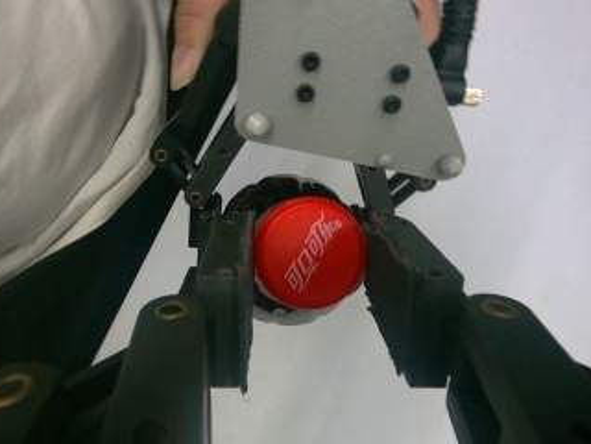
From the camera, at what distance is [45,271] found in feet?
1.117

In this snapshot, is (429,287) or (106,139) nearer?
(429,287)

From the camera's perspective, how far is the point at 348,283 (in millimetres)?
99

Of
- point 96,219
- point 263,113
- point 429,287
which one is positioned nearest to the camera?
point 429,287

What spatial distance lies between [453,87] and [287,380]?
268mm

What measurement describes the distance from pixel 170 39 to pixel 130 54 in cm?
7.2

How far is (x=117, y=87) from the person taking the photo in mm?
312

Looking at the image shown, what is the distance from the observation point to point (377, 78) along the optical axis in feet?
0.296

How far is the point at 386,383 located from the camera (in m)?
0.324

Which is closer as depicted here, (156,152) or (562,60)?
(156,152)

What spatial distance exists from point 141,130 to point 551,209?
355 mm

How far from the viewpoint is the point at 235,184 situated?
0.324 metres

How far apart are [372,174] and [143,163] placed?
236 mm

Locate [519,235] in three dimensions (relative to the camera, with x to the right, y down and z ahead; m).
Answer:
(0.187, 0.012, 0.345)

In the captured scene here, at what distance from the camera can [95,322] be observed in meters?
0.348

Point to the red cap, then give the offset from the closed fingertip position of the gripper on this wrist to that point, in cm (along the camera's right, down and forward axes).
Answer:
(309, 250), offset (0.0, 0.0, -1.6)

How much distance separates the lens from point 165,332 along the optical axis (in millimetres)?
63

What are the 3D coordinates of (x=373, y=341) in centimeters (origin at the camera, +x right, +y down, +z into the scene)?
(6.2, 9.5, 32.5)
